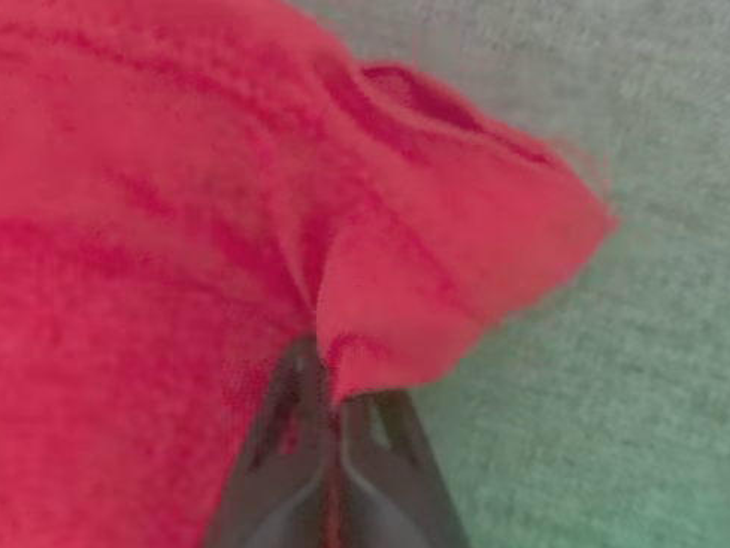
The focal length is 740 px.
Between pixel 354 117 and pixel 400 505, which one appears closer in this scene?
pixel 400 505

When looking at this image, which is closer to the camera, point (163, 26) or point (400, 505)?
point (400, 505)

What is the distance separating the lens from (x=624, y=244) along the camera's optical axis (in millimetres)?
113

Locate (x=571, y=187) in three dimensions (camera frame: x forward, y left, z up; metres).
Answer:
(0.111, -0.030, 0.013)

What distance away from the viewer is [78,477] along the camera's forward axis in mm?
106

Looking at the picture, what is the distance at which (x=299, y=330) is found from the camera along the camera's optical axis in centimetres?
10.7

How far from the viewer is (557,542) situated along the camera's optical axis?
0.364 feet

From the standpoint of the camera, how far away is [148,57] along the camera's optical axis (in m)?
0.103

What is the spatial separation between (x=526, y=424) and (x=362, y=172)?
44 mm

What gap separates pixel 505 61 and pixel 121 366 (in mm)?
74

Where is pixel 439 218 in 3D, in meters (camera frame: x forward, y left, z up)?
(0.101, -0.010, 0.008)

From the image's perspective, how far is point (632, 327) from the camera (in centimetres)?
11.2

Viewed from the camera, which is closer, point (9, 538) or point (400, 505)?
point (400, 505)

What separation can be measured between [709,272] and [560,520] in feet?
0.139

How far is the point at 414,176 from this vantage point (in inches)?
3.99

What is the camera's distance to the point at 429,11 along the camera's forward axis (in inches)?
4.52

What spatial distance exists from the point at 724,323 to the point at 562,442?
30 mm

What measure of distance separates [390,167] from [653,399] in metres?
0.052

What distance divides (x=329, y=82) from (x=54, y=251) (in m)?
0.047

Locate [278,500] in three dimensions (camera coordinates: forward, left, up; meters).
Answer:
(0.072, 0.008, -0.022)

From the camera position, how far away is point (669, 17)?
115mm
